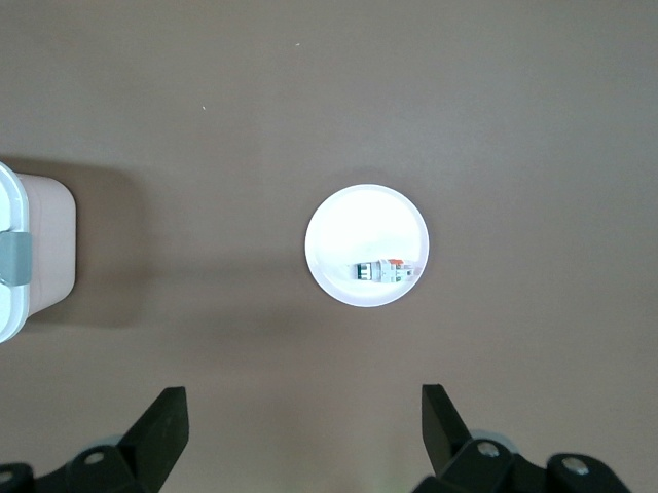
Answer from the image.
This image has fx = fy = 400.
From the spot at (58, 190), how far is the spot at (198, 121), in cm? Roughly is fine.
23 cm or so.
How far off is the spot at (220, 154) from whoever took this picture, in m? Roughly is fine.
The spot at (220, 154) sits about 0.60 m away.
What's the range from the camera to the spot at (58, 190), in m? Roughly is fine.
It's 0.57 m away.
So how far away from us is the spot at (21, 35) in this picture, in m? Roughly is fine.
Approximately 0.59 m.
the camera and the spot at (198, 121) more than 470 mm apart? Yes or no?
Yes.
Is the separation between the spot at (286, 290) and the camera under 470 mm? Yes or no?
No.
